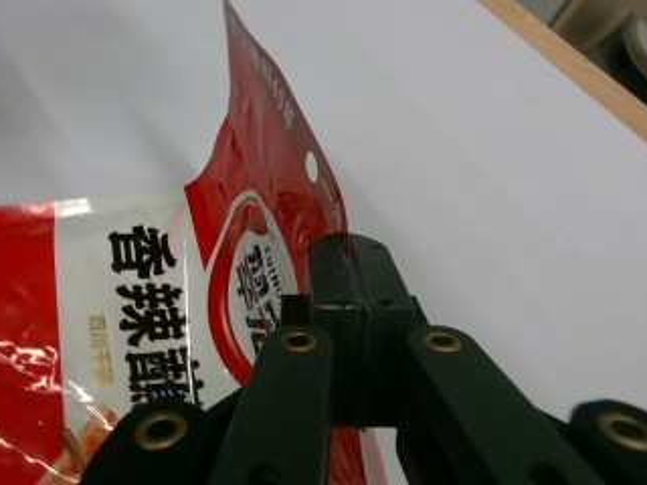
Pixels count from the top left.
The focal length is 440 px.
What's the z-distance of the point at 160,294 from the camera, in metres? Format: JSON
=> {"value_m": 0.182}
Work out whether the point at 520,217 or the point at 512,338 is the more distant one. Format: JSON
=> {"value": "point at 520,217"}
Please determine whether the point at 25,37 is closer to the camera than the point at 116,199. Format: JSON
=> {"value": false}
